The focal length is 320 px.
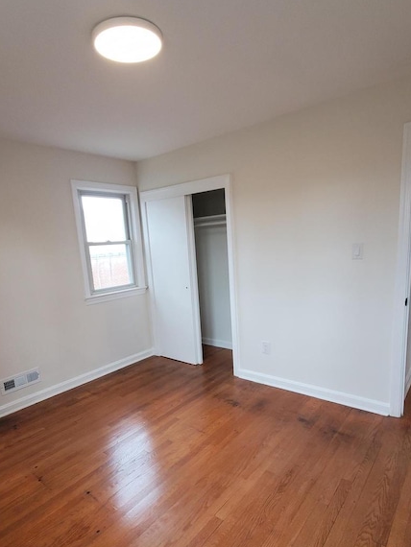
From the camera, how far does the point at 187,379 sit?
351 cm

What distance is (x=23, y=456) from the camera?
2.31m

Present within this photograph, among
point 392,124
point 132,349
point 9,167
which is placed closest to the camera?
point 392,124

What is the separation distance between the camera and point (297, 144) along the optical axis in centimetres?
285

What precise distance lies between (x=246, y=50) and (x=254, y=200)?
4.47 feet

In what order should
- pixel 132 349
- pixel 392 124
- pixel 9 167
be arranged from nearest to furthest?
pixel 392 124, pixel 9 167, pixel 132 349

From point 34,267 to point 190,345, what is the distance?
6.40ft

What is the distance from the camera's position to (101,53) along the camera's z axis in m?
1.75

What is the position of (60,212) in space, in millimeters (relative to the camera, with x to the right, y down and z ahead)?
(-1505, -607, 3380)

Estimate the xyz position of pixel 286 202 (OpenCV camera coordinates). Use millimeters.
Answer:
(714, -603, 2952)

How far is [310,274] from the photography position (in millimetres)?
2889

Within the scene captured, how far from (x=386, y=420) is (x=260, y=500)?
134 centimetres

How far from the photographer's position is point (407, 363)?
9.80ft

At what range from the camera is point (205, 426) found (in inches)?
101

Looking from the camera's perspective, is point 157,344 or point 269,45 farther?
point 157,344

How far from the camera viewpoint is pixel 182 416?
2.73 m

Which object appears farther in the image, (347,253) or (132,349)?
(132,349)

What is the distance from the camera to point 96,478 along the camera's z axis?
203cm

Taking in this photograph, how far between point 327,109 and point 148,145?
5.74ft

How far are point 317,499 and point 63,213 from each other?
130 inches

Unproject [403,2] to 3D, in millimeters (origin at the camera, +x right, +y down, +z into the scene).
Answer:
(900, -1221, 1614)

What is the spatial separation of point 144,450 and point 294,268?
6.47ft

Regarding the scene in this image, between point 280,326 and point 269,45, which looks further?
point 280,326
